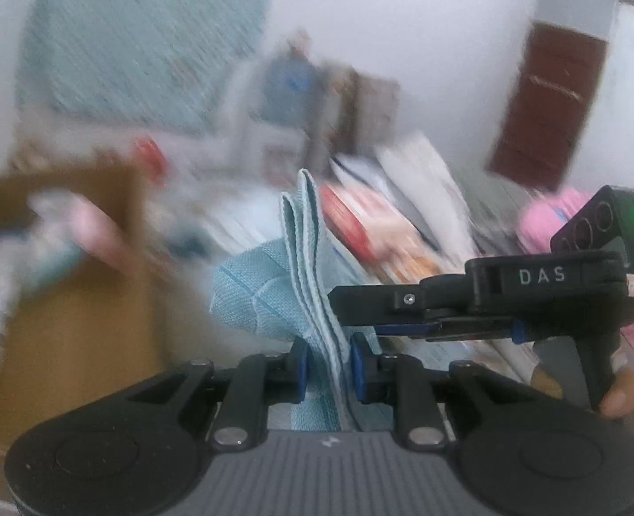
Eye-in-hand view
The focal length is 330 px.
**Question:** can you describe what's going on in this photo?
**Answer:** a black gripper is in the foreground of a cluttered room, with a folded piece of fabric between its jaws. behind it are a cardboard box on the left, a blurry pile of mixed items in the middle, and a dark reddish-brown door at the upper right. the walls are pale, with a light blue textured area at the upper left.

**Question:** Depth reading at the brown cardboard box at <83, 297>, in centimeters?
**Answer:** 30

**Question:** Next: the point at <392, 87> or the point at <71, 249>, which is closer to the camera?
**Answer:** point at <71, 249>

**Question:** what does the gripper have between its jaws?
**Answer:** it's holding a folded light blue cloth with pale edges.

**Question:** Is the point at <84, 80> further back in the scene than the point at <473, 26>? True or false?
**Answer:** false

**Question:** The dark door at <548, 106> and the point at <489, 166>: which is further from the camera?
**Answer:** point at <489, 166>

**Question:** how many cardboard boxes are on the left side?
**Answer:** just one

